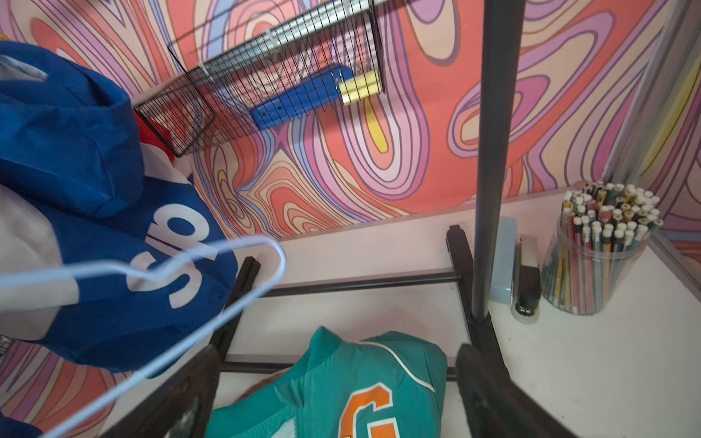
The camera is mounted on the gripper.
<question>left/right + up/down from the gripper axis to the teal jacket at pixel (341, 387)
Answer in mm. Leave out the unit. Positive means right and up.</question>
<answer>2, -169</answer>
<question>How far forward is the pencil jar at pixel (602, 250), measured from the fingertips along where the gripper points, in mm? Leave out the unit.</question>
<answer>195</answer>
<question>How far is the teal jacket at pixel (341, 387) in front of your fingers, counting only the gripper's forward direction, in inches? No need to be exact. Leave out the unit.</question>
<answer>4</answer>
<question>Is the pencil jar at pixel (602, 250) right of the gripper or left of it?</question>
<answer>right</answer>
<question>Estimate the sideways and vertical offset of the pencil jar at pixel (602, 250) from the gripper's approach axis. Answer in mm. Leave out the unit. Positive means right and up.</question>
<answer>325, -80</answer>
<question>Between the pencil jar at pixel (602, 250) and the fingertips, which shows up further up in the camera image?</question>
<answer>the pencil jar at pixel (602, 250)</answer>
